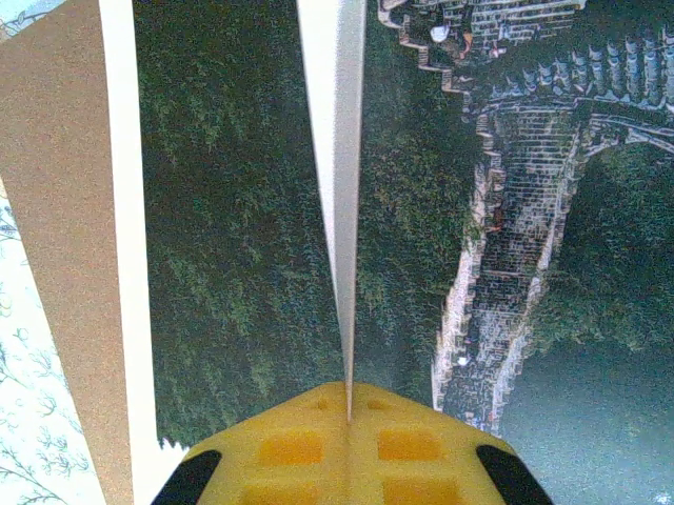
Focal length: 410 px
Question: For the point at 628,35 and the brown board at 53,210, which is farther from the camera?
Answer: The brown board at 53,210.

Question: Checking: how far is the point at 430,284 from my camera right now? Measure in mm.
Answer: Approximately 148 millimeters.

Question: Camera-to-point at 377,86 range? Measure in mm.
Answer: Approximately 143 millimeters.

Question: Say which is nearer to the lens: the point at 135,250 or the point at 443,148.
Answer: The point at 443,148.

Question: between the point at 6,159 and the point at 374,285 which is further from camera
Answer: The point at 6,159.

